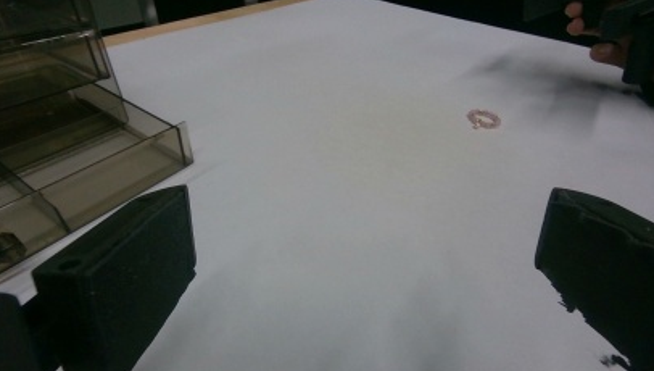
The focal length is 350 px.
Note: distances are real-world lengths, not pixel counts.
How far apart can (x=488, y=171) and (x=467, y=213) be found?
5.3 cm

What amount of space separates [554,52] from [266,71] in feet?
1.29

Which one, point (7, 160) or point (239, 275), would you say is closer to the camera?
point (239, 275)

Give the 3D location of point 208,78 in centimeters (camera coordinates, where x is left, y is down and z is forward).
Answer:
(11.3, -10.3, 33.6)

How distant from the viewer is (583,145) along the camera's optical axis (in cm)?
28.6

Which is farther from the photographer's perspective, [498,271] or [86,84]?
[86,84]

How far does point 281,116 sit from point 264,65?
109 millimetres

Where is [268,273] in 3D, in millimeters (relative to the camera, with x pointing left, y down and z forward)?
(29, 43, 171)

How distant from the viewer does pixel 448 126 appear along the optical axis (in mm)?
295

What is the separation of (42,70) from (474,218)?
27.4cm

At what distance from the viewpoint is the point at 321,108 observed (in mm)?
303

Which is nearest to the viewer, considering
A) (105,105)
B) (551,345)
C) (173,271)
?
(173,271)

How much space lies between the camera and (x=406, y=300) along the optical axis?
6.49 inches

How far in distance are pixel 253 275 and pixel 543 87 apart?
0.37m

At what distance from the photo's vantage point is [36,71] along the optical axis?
0.681 ft

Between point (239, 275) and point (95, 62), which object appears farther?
point (95, 62)

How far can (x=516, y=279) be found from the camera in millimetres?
178

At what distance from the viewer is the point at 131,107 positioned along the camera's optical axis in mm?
231

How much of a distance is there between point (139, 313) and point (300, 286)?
0.341ft

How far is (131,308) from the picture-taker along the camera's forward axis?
67mm

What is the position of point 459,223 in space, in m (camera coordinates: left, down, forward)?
(-0.079, 0.023, 0.207)

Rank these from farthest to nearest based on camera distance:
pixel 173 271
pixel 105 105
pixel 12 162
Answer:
pixel 105 105, pixel 12 162, pixel 173 271

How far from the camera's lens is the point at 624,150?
0.932ft
